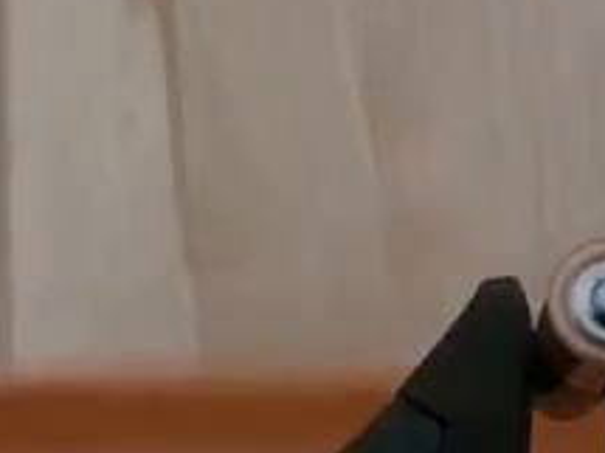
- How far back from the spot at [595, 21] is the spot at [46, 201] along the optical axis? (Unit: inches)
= 1.6
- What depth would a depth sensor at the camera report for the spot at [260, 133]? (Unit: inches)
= 9.1
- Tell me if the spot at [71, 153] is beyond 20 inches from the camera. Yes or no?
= No
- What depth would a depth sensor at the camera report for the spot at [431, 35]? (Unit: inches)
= 8.8
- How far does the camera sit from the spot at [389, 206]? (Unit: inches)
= 8.5
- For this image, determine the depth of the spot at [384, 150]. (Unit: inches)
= 8.6
